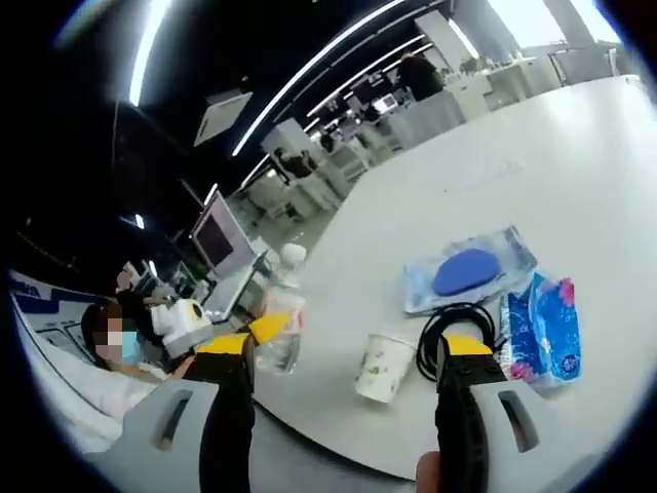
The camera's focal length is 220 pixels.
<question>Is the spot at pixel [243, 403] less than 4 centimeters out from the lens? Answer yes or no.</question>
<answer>no</answer>
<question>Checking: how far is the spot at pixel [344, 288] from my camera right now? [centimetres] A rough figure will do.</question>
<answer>51 centimeters</answer>
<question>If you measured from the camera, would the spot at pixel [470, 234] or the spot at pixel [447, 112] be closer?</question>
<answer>the spot at pixel [470, 234]</answer>
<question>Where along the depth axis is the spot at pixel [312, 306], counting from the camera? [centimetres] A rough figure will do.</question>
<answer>53 centimeters</answer>
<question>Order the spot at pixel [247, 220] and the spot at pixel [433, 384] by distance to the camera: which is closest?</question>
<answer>the spot at pixel [433, 384]</answer>
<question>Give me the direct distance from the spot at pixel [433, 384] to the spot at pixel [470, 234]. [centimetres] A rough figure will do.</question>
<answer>27 centimeters</answer>
